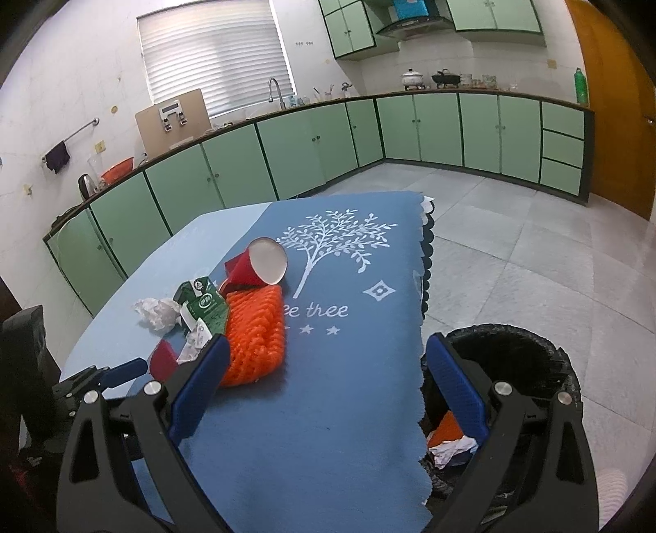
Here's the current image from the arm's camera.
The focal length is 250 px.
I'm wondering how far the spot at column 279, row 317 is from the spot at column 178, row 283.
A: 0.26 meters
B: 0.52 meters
A
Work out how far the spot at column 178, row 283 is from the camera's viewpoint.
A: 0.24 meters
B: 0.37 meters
B
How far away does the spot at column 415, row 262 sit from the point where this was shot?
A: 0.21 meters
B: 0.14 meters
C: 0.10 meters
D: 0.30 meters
D
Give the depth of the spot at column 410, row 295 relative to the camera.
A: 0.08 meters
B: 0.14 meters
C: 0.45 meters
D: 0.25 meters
D
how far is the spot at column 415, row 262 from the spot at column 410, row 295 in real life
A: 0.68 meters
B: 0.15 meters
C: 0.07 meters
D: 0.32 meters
C
